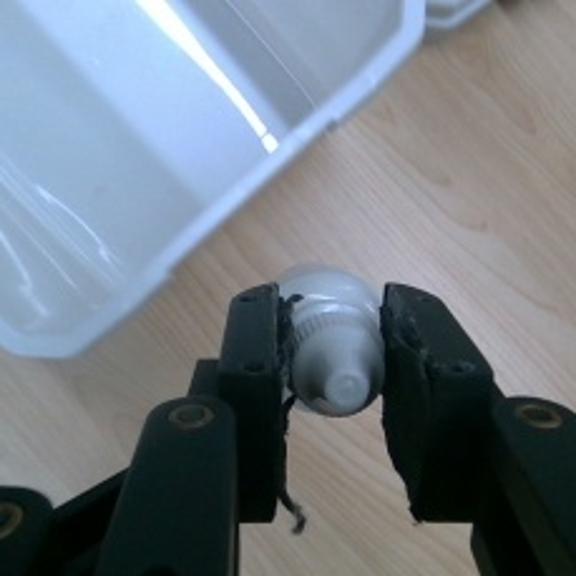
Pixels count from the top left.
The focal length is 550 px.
Input: the small white bottle, width
Output: 16 millimeters
Input: What's the distance from my viewpoint to the small white bottle?
Output: 94 millimeters
